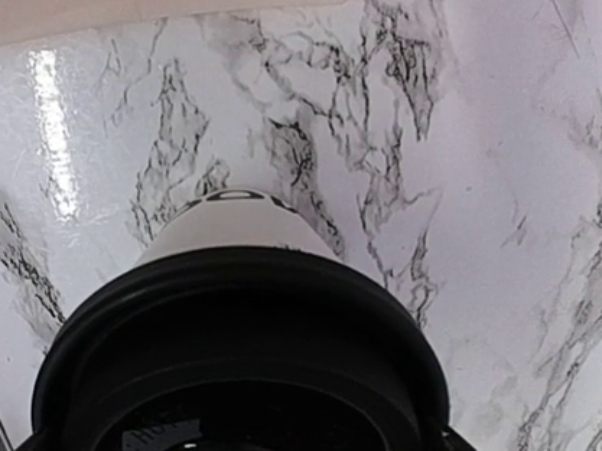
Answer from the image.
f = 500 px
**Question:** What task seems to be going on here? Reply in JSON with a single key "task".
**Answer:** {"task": "unclear from one photo; possibly approaching or handling the white object with the black round top"}

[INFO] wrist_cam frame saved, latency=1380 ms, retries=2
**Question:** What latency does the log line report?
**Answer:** 1380 ms

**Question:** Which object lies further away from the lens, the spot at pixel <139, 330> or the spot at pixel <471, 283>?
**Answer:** Looks like the spot at pixel <471, 283>.

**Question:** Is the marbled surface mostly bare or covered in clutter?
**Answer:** Mostly bare

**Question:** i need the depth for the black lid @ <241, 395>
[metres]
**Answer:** 0.080 metres or so.

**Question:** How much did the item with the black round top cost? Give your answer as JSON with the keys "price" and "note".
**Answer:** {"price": null, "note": "The price can't be told from the photo."}

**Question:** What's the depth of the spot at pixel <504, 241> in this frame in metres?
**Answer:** 0.215 metres, roughly.

